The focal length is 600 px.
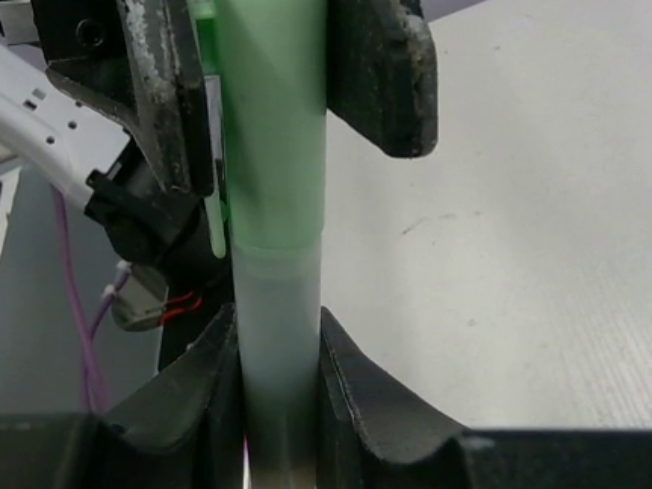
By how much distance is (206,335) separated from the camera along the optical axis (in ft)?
0.377

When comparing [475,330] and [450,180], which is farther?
[450,180]

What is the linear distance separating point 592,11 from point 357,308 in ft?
1.133

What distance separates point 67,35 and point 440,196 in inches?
15.74

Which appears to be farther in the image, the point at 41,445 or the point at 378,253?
the point at 378,253

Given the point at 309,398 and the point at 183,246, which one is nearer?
the point at 309,398

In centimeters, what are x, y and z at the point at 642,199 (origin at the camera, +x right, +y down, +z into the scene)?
(21.4, -3.1, 41.5)

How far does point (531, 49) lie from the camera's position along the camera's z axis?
0.539 metres

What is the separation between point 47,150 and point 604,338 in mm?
374

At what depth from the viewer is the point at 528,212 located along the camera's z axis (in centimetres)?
44.3

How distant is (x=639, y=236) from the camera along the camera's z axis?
0.401 meters

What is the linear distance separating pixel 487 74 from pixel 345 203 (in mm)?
177

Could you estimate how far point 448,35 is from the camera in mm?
597

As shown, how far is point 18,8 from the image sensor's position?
0.112 m

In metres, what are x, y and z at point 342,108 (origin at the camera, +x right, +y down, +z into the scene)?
(0.002, -0.016, 0.072)

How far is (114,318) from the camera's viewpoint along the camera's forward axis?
0.536 meters

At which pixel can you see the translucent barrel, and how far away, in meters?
(280, 332), 0.097 meters

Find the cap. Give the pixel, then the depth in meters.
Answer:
(270,74), 0.068 meters

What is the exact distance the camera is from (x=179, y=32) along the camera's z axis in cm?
5.5
